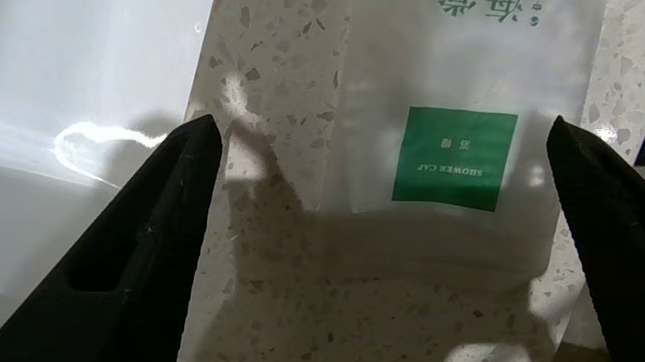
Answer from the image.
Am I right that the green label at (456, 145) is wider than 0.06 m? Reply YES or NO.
NO
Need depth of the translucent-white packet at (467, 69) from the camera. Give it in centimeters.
Its depth is about 12.8 cm.
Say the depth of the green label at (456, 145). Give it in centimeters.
13.9 cm from the camera.
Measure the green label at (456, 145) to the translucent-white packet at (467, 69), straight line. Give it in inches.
0.8 in
